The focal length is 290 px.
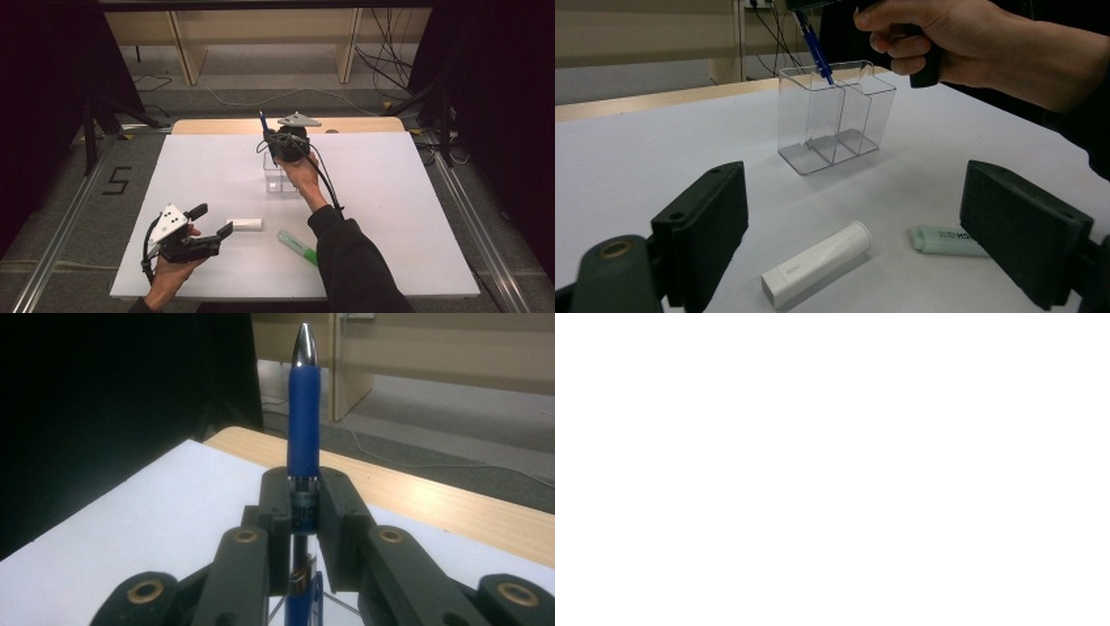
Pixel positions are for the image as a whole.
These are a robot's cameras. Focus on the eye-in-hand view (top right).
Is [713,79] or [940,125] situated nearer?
[940,125]

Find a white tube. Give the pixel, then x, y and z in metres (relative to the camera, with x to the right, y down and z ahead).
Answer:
(817, 261), at (-0.011, 0.076, 0.206)

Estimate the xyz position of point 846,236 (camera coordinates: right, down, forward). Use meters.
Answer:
(0.011, 0.063, 0.223)

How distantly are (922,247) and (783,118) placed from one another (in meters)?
0.19

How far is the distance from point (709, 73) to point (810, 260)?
86.10 inches

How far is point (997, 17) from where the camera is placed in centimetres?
19.9

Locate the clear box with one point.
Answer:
[837,114]

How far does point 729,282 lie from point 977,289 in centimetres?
19.3

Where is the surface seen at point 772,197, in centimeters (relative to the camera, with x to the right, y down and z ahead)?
(-5.9, 4.1, 28.1)

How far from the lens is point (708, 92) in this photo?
0.51 metres

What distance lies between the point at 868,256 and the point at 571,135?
346mm

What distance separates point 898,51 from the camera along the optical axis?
0.24m

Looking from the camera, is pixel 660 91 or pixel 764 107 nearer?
pixel 764 107

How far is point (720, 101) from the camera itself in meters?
0.44

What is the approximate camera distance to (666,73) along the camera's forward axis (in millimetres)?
2077

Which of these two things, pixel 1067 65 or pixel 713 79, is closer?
pixel 1067 65

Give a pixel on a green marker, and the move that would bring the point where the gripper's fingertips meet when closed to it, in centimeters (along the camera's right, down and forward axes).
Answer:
(948, 239), offset (9.2, 6.5, 13.4)

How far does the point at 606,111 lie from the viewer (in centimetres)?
40.7

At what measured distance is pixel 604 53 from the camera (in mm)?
1308

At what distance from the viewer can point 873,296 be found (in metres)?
0.21
